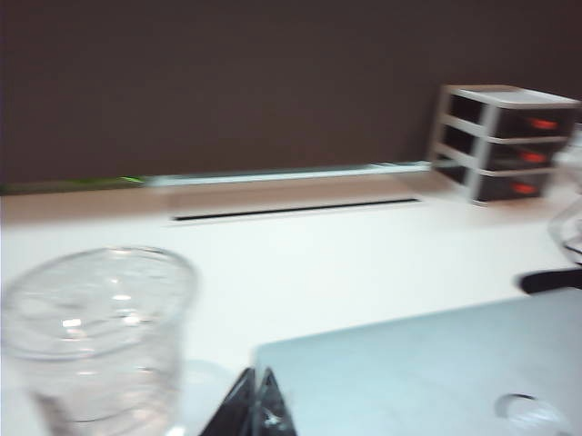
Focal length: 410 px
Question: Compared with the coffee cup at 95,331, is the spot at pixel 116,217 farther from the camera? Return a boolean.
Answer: true

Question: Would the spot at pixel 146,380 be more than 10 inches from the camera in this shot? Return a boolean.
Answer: false

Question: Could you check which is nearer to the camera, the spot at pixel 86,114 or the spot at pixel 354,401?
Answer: the spot at pixel 354,401

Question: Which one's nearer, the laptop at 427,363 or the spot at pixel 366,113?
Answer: the laptop at 427,363

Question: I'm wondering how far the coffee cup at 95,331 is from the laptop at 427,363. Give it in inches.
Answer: 9.1 inches

